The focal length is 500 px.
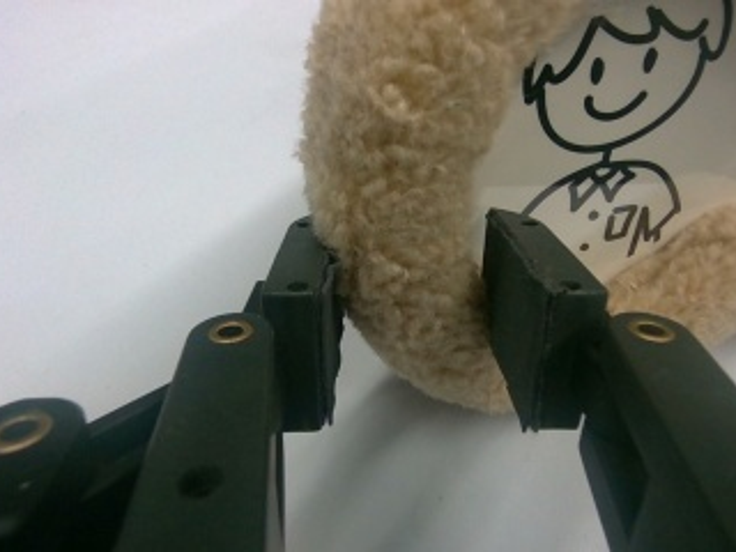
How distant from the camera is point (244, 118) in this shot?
19.8cm

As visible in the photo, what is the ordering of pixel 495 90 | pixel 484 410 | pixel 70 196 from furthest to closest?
pixel 70 196, pixel 484 410, pixel 495 90

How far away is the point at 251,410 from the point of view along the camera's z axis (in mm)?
61

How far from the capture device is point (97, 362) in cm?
13.4

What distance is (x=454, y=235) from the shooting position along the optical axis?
93mm

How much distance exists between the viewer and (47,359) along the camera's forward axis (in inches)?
5.24

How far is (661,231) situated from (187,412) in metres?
0.129

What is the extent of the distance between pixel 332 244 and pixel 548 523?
0.085 meters

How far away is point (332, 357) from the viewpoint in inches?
3.50

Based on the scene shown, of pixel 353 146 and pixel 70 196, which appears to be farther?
pixel 70 196

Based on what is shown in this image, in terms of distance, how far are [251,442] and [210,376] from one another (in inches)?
0.55

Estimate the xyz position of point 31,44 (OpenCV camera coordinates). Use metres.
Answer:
(-0.147, -0.101, 0.219)

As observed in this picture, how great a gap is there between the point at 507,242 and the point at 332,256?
0.033 m

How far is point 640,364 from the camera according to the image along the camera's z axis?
0.065 metres

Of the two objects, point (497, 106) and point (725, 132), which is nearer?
point (497, 106)

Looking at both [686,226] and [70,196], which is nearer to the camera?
[686,226]

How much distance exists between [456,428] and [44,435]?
95 millimetres

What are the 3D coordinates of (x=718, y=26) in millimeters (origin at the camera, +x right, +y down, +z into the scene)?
(73, -52, 100)

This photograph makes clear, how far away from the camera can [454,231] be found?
0.305 ft

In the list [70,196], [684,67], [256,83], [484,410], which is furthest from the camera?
[256,83]

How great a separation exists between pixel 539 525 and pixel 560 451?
20 mm

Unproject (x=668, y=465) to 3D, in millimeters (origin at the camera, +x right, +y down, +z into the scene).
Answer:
(33, 21, 53)

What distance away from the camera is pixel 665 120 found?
0.111m
